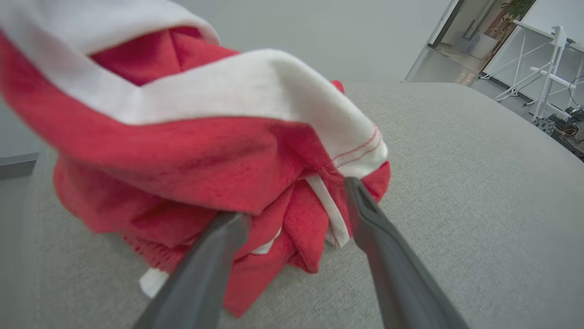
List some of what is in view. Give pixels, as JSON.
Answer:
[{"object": "crumpled bright red jersey clothing", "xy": [205, 151]}]

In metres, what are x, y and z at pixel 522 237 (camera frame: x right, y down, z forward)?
(0.242, 0.061, 0.225)

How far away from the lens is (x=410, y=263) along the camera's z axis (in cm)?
6.5

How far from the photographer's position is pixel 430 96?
1.569 feet

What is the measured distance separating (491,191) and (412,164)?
10.8 centimetres

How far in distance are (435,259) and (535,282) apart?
11.2cm

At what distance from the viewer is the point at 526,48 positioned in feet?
7.920

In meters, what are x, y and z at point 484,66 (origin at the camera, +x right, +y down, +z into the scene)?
(2.564, -1.522, 2.886)

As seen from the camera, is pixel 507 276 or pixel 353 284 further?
pixel 507 276

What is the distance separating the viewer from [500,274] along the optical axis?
184 millimetres

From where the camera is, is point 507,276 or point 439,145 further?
point 439,145

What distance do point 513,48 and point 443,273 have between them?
3.891 metres

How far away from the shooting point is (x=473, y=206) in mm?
239

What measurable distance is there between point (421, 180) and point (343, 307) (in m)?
0.175

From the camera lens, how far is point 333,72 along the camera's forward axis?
29.92 inches

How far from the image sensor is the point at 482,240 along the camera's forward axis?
20.6 centimetres

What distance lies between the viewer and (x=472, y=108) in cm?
49.2

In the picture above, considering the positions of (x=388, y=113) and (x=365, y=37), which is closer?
(x=388, y=113)
